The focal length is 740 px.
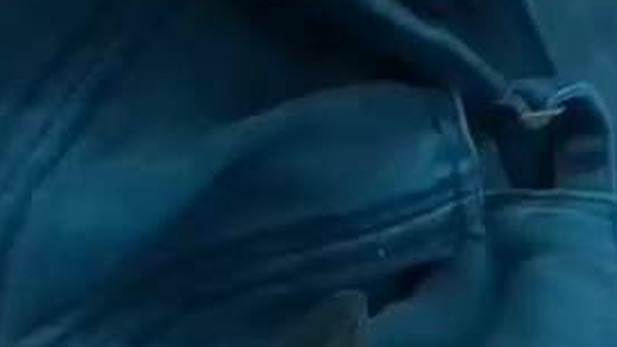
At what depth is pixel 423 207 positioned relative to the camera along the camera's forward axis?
0.546 ft

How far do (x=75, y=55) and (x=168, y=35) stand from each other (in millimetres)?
20

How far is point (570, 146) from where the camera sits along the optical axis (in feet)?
0.654

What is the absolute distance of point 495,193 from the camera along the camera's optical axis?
187 mm

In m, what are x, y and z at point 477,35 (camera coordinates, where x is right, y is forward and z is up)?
(0.047, 0.200, 0.038)

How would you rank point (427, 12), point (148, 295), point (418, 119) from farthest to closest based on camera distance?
point (427, 12)
point (418, 119)
point (148, 295)

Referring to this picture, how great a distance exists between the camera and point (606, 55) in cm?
23.2

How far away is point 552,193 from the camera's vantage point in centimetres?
18.8

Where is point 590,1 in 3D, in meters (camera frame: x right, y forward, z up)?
(0.094, 0.233, 0.058)

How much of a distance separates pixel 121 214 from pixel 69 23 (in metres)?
0.041

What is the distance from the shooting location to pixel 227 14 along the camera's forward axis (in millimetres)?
175

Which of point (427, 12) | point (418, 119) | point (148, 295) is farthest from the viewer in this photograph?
point (427, 12)

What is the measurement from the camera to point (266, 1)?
17.8cm

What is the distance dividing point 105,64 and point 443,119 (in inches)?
2.92

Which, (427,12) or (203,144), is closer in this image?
(203,144)

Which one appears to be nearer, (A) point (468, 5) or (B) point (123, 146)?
(B) point (123, 146)

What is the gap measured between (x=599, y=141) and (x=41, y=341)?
0.149m

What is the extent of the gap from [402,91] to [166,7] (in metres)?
0.055

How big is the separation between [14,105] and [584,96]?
143 millimetres

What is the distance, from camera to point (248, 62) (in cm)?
17.6

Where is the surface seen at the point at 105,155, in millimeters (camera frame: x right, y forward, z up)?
(-38, 154, 3)

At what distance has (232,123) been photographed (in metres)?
0.172
